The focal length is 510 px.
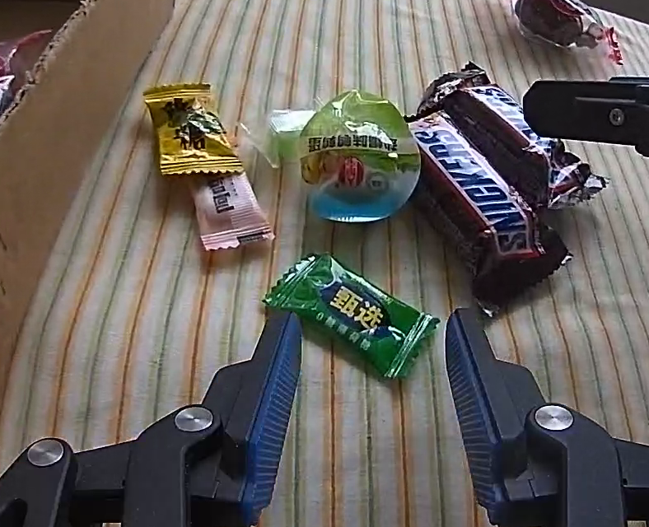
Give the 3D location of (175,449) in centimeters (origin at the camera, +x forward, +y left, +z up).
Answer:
(7.7, 2.5, -3.1)

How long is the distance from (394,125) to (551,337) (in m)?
0.09

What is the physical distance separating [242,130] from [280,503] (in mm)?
128

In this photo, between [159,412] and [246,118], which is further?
[246,118]

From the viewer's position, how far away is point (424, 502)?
12.3 centimetres

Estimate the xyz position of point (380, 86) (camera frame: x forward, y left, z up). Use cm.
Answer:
(20.5, -2.3, 7.5)

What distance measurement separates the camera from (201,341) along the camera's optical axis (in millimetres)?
139

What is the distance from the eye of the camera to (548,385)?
0.470ft

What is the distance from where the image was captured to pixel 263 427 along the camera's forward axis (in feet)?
0.28

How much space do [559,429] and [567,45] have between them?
0.779ft

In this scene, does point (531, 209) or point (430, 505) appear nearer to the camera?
point (430, 505)

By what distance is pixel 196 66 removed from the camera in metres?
0.20

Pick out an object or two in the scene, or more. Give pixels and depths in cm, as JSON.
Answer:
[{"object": "pink candy", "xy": [231, 212], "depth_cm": 15.8}, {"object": "red-ended cake", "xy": [557, 16], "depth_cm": 22.5}, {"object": "green candy", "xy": [349, 313], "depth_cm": 14.5}, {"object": "cardboard box", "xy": [53, 105], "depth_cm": 11.4}, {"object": "jelly cup", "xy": [353, 159], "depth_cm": 15.7}, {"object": "yellow candy", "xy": [189, 132], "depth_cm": 16.7}]

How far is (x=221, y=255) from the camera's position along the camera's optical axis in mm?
156

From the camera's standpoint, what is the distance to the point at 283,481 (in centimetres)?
12.2

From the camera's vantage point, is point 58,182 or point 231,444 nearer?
point 231,444

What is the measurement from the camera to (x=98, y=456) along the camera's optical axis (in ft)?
0.26

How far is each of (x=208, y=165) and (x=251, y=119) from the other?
31 millimetres
